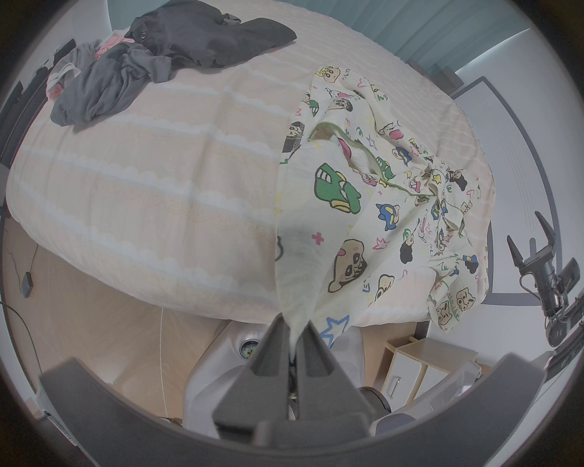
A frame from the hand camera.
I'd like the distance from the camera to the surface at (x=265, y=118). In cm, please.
About 17.5 centimeters.
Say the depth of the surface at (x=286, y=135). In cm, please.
About 17.7 centimeters.
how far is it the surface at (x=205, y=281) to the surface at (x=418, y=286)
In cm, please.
About 31.5 centimeters.
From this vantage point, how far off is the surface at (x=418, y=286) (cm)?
About 21.7 centimeters.
